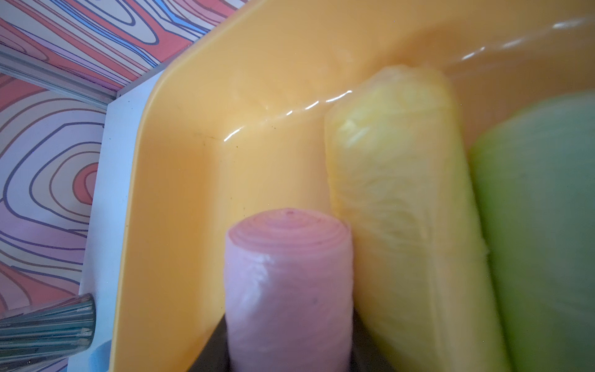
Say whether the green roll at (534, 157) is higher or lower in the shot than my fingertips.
Higher

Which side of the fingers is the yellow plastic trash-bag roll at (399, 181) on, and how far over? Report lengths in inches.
right 1.4

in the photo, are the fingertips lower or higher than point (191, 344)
Higher

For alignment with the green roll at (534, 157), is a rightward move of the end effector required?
Yes

